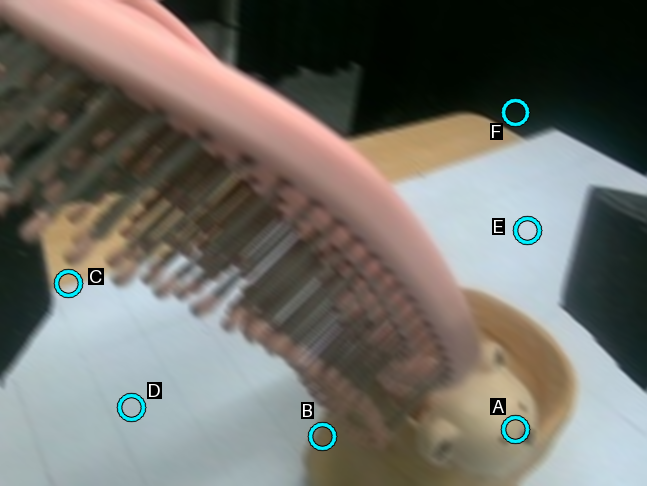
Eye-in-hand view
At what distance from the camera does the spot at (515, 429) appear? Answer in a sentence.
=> The spot at (515, 429) has a depth from the camera of 135 mm.
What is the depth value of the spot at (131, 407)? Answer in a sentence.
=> The camera is separated from the spot at (131, 407) by 225 mm.
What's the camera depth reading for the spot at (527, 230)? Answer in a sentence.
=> The spot at (527, 230) appears at a camera distance of 392 mm.
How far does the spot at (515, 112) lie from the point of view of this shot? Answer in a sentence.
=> The estimated depth of the spot at (515, 112) from the camera is 1157 mm.
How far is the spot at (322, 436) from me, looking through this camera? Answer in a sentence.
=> From the lens, the spot at (322, 436) is about 194 mm away.
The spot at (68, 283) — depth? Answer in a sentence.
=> The spot at (68, 283) appears at a camera distance of 278 mm.
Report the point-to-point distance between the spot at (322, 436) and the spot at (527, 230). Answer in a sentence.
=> The direct distance between the spot at (322, 436) and the spot at (527, 230) works out to 259 mm.
